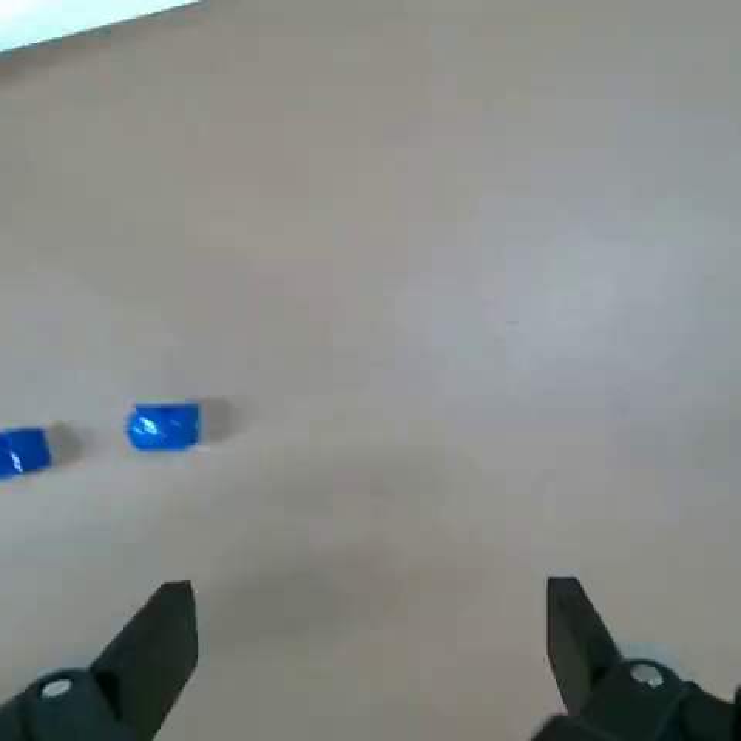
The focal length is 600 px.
Depth-wise, along the approach, the blue block at <155, 425> lies in front of the fingers by nine inches.
The side offset from the fingertips to the blue block at <155, 425> works out to six inches left.
